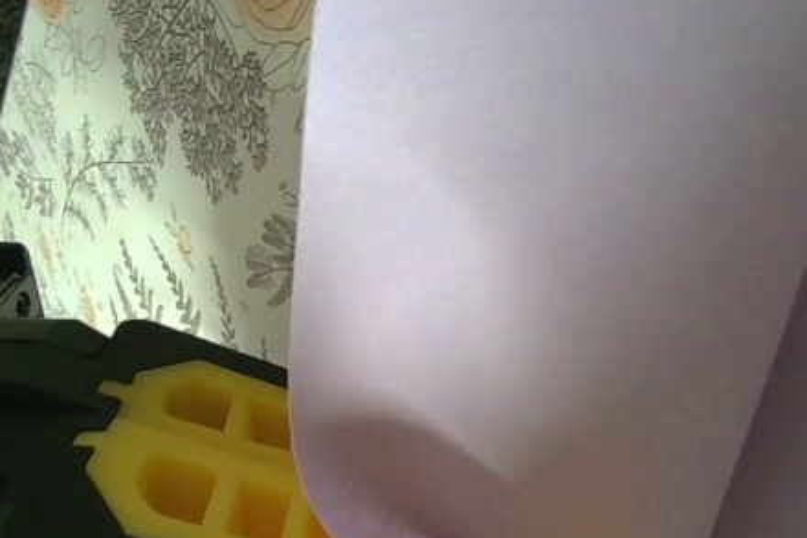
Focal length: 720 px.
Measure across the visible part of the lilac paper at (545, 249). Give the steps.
Actual size: about 4.4 cm
Edge pixels: (300, 220), (796, 280)
Apparent size = sqrt((796 - 300)^2 + (280 - 220)^2) = 500 px
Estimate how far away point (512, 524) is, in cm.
7.5
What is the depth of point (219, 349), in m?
0.123
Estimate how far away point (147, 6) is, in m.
0.171
